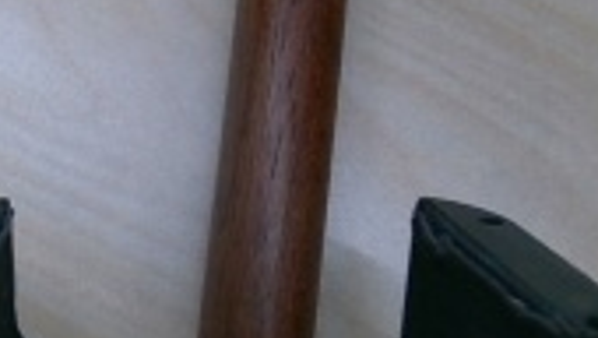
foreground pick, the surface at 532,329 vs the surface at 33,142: the surface at 532,329
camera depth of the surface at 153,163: 13 cm
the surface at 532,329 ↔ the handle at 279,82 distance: 6 cm
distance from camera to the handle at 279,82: 12 cm
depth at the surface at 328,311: 13 cm
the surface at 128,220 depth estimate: 13 cm
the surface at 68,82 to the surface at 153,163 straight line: 2 cm
